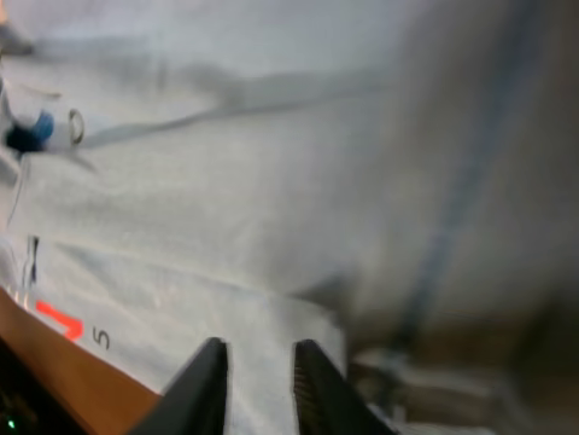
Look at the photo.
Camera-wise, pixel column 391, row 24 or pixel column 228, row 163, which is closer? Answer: Pixel column 391, row 24.
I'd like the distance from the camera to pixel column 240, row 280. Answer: Around 0.120 meters.
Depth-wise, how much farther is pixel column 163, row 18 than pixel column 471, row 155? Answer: Around 0.030 meters.
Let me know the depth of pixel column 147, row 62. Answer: Around 0.112 meters.
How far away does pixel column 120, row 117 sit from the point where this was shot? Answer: Around 0.127 meters.
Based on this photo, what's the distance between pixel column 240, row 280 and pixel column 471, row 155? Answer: Around 0.073 meters.
